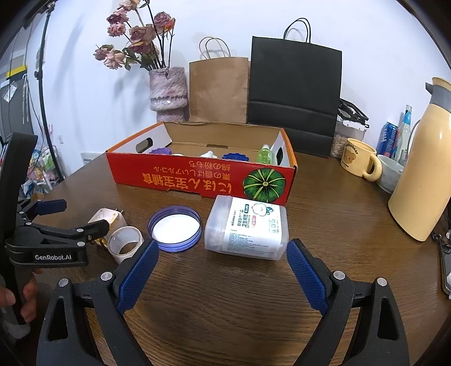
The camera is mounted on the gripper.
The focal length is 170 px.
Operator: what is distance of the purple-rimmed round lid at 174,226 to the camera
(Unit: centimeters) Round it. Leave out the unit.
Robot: 21
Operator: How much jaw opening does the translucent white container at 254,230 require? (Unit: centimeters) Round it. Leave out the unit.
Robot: 8
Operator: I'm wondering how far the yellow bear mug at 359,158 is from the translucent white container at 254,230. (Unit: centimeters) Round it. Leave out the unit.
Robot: 37
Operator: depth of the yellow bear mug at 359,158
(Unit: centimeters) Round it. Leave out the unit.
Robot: 33
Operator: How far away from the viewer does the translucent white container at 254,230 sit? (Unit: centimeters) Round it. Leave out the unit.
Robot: 16
